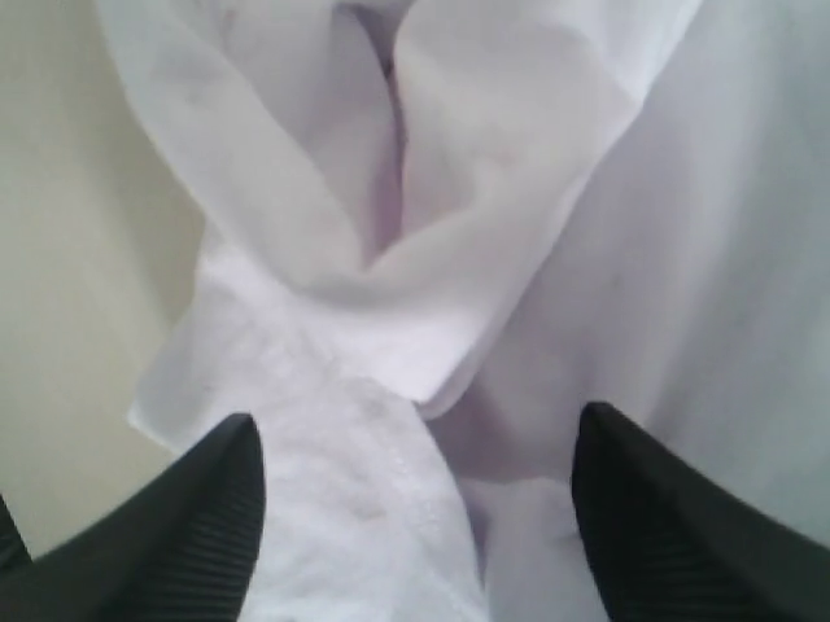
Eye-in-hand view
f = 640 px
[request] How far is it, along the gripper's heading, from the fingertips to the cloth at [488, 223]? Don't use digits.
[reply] one inch
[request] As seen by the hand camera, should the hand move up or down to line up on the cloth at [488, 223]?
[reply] up
